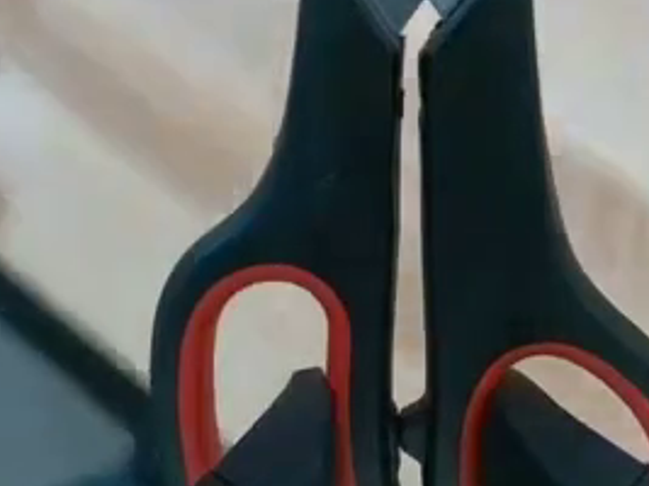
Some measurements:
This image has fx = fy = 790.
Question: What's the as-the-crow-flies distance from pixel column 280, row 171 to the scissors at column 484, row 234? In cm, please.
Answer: Approximately 2.5cm

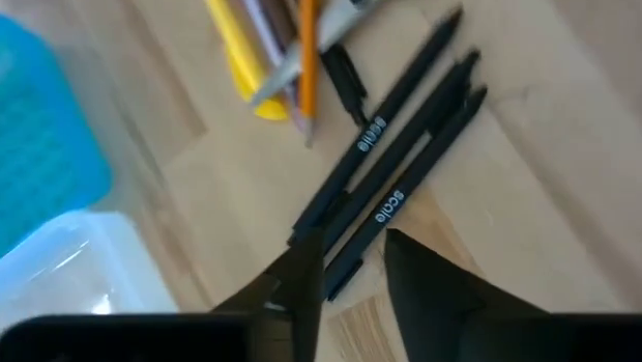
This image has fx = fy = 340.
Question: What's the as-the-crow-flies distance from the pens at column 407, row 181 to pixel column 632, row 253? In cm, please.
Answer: Approximately 9.7cm

